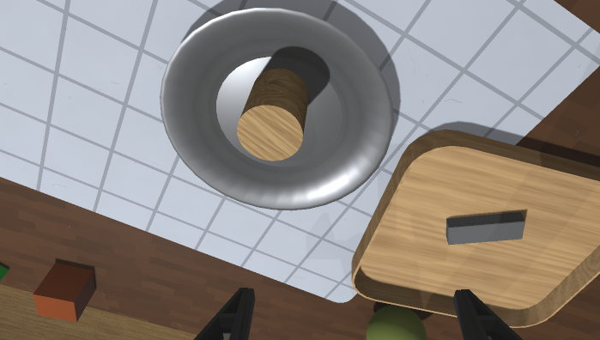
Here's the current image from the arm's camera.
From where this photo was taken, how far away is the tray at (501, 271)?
That's 0.411 metres.

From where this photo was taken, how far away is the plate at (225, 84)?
That's 0.306 metres.

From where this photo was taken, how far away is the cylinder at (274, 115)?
That's 0.255 metres.

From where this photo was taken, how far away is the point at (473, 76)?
That's 0.287 metres.

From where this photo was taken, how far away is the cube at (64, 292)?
That's 0.446 metres.

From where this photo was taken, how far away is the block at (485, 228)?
That's 0.357 metres.

